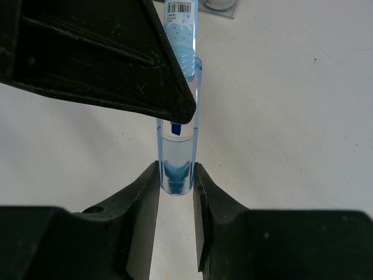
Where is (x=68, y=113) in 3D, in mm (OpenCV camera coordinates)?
(-180, -46, 346)

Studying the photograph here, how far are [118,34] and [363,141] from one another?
395 mm

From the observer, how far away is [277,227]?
0.107ft

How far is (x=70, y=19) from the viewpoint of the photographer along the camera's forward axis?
8.3 cm

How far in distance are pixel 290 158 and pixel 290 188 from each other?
4.3 centimetres

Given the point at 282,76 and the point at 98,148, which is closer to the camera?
the point at 98,148

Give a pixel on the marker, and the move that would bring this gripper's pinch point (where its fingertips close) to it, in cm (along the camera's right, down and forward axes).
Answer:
(177,149), offset (0.1, -1.3, -1.6)

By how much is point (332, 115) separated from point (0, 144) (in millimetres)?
504

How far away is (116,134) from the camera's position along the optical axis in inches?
13.39

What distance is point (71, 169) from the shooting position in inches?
12.84

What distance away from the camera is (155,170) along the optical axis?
0.421 ft

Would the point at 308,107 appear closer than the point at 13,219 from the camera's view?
No

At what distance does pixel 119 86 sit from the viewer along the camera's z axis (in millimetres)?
99

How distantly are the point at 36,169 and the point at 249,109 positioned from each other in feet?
1.078

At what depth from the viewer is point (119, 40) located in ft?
0.302

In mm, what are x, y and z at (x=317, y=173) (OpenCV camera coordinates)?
(192, 43, 333)

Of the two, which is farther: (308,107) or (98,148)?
(308,107)

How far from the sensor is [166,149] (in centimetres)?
13.5
